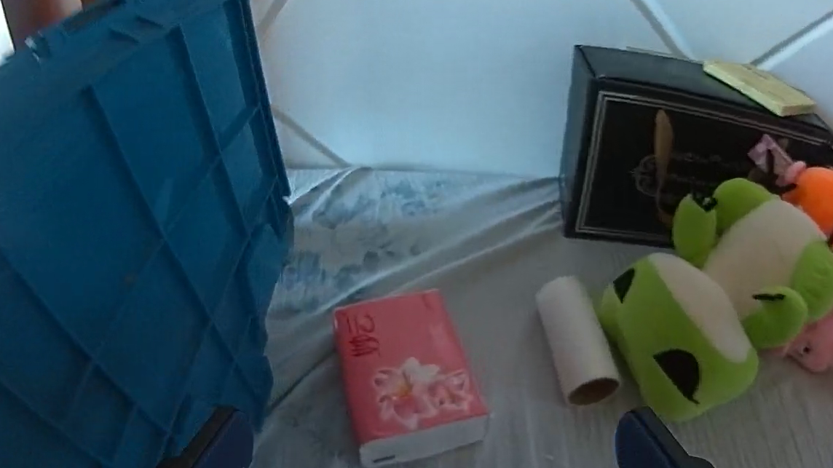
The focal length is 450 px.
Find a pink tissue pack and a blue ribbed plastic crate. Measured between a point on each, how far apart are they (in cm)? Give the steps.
Pink tissue pack: pixel (413, 398), depth ≈ 29.1 cm
Blue ribbed plastic crate: pixel (78, 231), depth ≈ 11.0 cm
Offset in the image plane ≈ 13.8 cm
Depth offset = 29.1 − 11.0 = 18.1 cm
Total distance = √(offset in the image plane² + depth offset²) = √(13.8² + 18.1²) = 22.8 cm
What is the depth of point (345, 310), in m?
0.343
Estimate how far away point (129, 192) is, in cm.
13.5
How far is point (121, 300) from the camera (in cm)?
13.3
